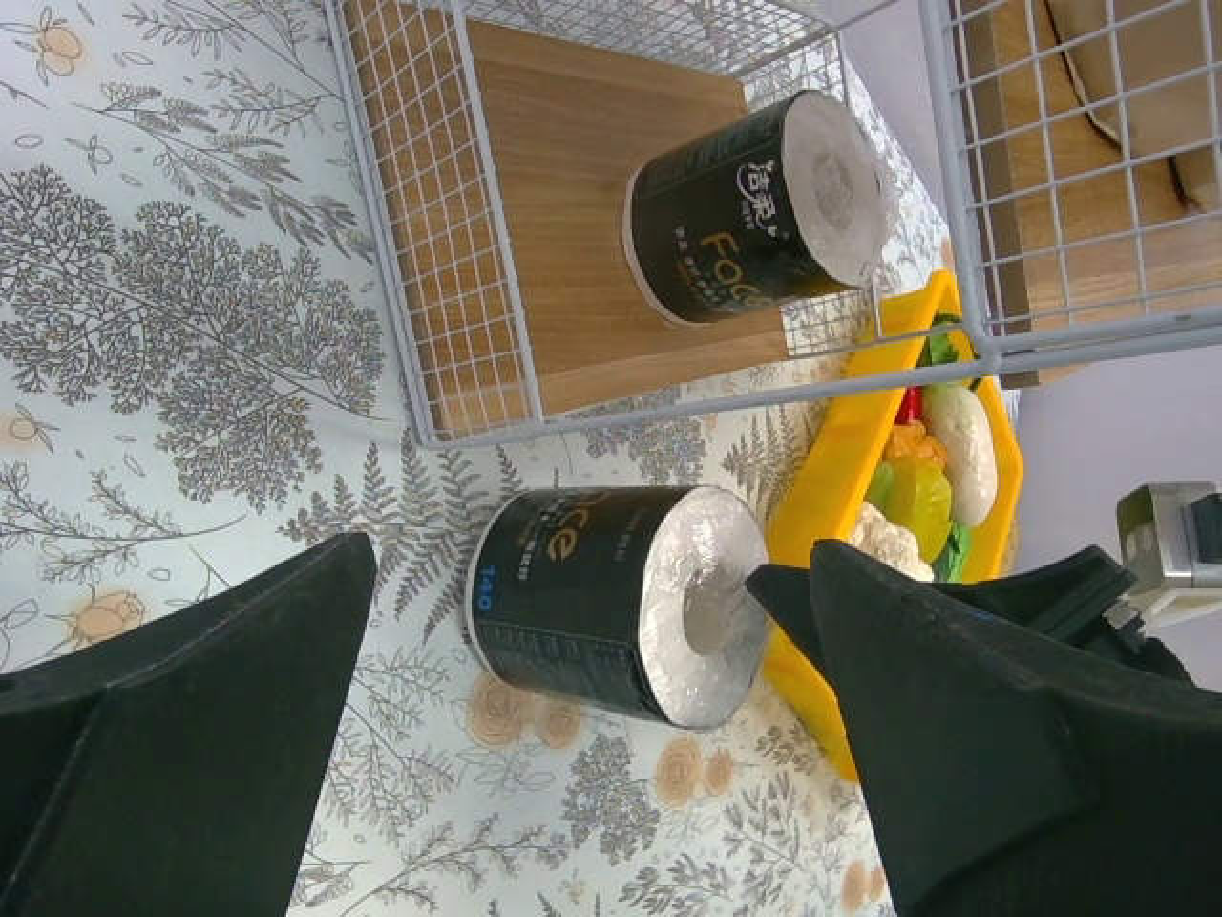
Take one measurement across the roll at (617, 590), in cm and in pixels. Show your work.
Physical size: about 8.9 cm
Edges: (617, 490), (617, 711)
Size in pixels = 711 - 490 = 221 px
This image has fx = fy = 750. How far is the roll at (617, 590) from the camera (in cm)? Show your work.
Distance = focal length * physical size / size in pixels = 750 * 8.9 / 221 = 30.2 cm
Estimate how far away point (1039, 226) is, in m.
0.16
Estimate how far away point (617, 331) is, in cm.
40.7
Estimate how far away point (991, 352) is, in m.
0.16
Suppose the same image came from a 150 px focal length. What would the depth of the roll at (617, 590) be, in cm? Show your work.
Distance = focal length * physical size / size in pixels = 150 * 8.9 / 221 = 6.0 cm
